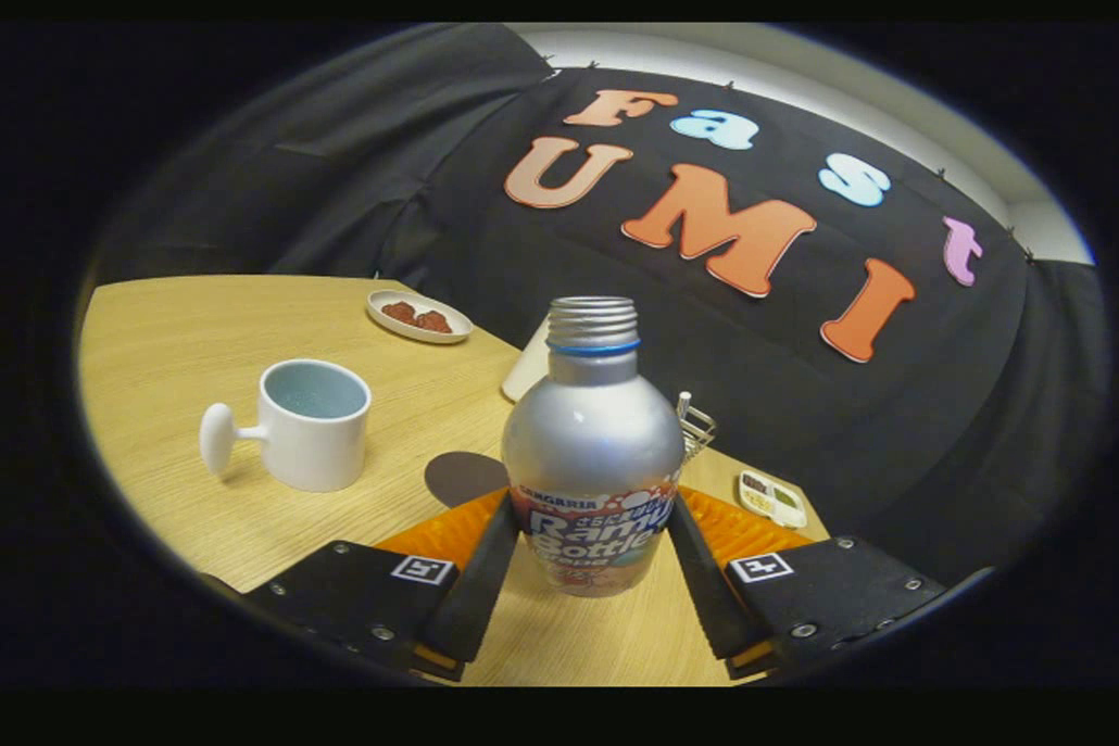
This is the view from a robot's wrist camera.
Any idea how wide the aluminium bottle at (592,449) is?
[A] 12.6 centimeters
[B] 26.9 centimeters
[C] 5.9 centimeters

[C]

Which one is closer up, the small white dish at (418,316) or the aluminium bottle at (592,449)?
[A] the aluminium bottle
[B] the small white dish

[A]

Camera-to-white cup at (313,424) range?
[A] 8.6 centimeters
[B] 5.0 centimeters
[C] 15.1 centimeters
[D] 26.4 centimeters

[C]

